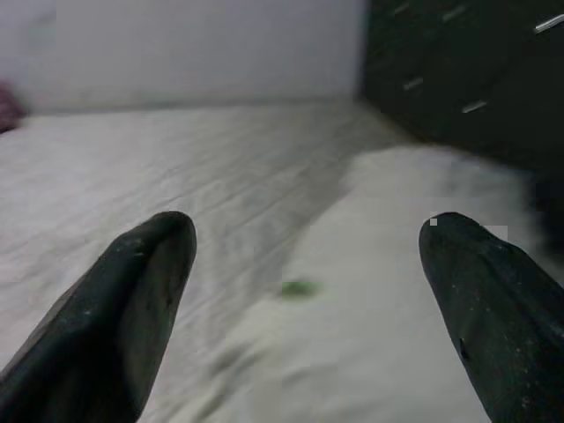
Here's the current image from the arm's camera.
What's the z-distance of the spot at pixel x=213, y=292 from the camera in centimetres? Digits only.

56

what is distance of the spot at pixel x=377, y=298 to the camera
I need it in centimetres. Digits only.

37

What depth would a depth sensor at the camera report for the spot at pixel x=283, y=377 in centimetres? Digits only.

35

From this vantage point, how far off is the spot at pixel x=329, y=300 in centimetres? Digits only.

37

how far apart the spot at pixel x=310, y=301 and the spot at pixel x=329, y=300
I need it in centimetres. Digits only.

2

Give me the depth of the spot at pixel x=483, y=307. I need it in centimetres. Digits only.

7

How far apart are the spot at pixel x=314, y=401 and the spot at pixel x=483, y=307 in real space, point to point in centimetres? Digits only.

30

